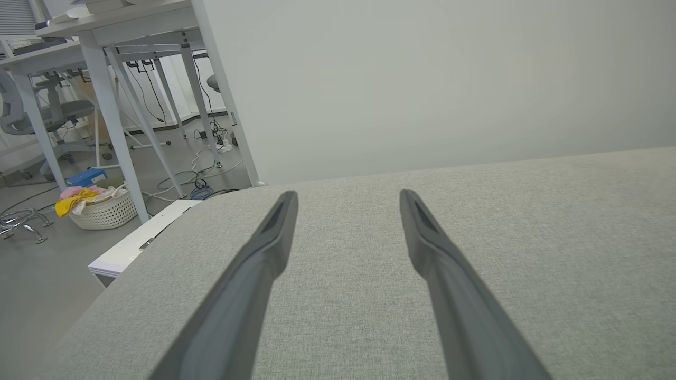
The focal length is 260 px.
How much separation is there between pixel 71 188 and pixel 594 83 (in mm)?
2009

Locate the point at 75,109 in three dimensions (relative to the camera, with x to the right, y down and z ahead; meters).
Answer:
(-2.154, -0.584, 2.018)

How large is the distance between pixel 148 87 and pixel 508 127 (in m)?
2.912

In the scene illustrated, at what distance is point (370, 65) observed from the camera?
1.955 ft

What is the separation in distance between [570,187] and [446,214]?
0.187 meters

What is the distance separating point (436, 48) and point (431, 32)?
1.42 inches

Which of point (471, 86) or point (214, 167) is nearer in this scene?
point (471, 86)

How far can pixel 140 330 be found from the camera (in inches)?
10.20

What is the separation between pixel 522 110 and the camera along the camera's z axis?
23.98 inches

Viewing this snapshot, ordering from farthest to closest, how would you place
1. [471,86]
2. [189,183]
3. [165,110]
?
1. [165,110]
2. [189,183]
3. [471,86]

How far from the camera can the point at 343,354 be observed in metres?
0.207

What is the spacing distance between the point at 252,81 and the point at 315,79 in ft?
0.527

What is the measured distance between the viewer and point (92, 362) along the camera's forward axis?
0.235m

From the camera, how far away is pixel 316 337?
222 mm

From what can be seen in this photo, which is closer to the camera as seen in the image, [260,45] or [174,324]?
[174,324]

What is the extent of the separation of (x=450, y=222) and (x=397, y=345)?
16.4 centimetres

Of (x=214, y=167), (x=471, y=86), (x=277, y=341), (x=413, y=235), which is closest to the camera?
(x=413, y=235)

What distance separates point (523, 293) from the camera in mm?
224

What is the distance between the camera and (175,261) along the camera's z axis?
349mm

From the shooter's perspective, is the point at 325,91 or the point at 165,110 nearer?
the point at 325,91

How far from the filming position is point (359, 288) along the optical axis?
256mm

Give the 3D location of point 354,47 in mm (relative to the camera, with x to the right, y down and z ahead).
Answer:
(39, -302, 581)

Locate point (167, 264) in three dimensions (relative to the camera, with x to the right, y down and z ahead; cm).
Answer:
(-23.5, 11.6, 34.8)
